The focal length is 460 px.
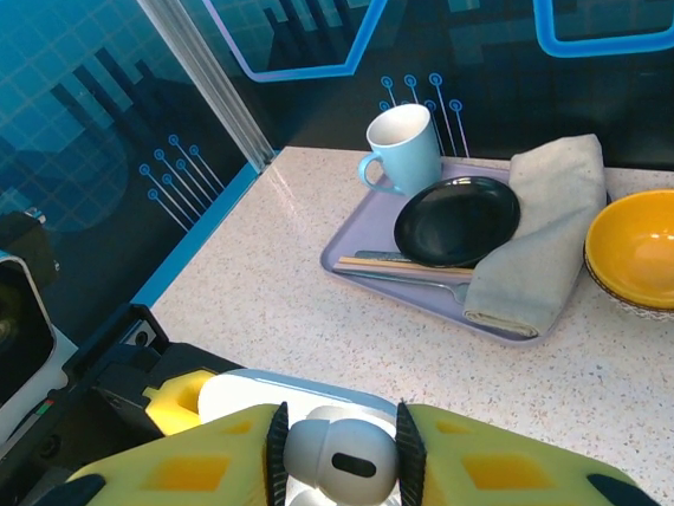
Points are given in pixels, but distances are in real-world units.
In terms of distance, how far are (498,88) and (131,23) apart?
1.809 feet

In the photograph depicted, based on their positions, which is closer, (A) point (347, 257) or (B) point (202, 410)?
(B) point (202, 410)

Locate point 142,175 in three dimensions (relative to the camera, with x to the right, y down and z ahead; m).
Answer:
(-0.320, -0.127, 0.758)

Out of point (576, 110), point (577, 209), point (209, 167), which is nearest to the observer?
point (577, 209)

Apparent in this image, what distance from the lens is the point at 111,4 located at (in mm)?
676

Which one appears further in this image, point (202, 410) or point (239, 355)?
point (239, 355)

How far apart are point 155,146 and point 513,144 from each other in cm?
55.8

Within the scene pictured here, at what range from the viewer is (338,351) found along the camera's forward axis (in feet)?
1.736

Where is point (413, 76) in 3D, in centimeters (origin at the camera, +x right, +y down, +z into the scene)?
(9.9, -22.9, 59.9)

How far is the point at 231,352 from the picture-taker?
0.594 meters

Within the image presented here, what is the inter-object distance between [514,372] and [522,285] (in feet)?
0.274

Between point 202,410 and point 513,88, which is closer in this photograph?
point 202,410

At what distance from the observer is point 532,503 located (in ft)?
0.184

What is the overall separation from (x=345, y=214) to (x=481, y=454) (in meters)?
0.617

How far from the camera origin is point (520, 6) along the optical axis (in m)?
0.464

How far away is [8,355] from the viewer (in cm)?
11.3

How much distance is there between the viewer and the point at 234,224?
0.784m

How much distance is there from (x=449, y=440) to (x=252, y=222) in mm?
713

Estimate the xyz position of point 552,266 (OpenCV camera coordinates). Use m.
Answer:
(0.207, 0.013, 0.442)

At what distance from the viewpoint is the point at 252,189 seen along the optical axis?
2.718ft

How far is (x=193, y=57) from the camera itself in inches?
30.25

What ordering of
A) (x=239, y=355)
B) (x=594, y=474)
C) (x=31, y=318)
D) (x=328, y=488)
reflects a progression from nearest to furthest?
1. (x=594, y=474)
2. (x=328, y=488)
3. (x=31, y=318)
4. (x=239, y=355)

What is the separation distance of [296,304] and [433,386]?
21.9 cm
